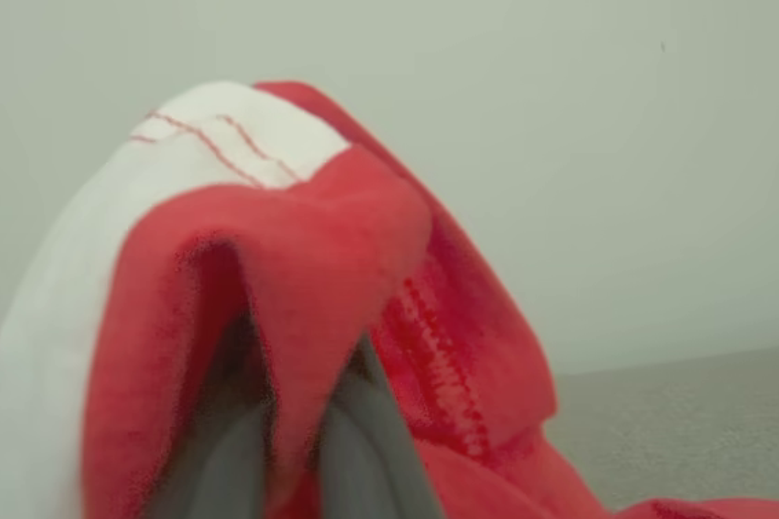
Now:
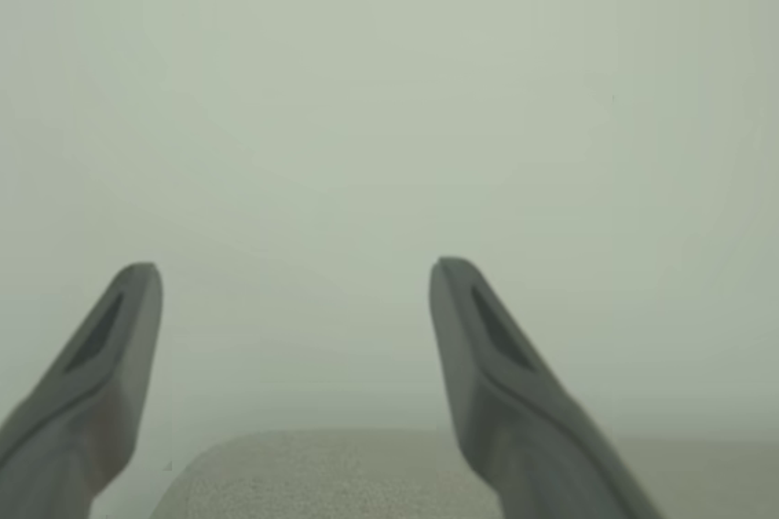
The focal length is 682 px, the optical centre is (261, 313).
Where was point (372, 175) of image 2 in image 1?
[444, 179]
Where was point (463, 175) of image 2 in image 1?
[528, 161]
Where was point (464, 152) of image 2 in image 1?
[525, 139]
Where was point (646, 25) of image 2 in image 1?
out of view
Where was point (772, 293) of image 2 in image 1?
out of view
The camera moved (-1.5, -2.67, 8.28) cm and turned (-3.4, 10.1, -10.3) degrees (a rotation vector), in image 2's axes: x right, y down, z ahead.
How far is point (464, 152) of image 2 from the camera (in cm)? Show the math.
In image 1: (525, 139)
Lens distortion: small
Without the rotation = (525, 139) rotated by (3.4, -10.1, 10.3) degrees = (426, 144)
Parallax in x = 426 - 464 = -38 px
Pixels from centre = 426 - 261 = 165 px
Depth = (focal length · move right - pixels from centre · move ahead) / parallax = (682 · (-1.5) - 165 · 8.28) / (-38) = (-1023 - 1366.2) / (-38) = -2389.2 / (-38) = 62.9 cm
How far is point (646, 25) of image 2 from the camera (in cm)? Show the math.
In image 1: out of view, so can't triangulate
Depth by eye ≈ 58.4 cm
